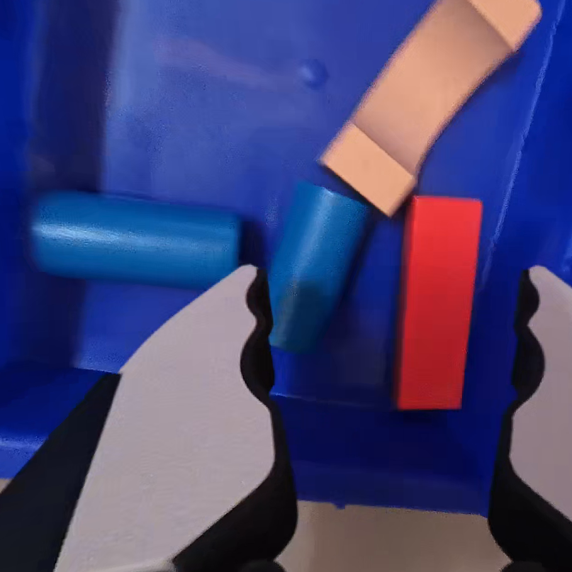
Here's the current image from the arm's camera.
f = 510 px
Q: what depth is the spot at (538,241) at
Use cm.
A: It's 18.1 cm away.
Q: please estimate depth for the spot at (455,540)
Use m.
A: About 0.252 m.
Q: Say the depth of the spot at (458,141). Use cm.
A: Maybe 20.3 cm.
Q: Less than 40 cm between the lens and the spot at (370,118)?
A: yes
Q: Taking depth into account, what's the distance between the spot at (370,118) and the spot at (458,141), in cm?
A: Around 4.3 cm, point to point.
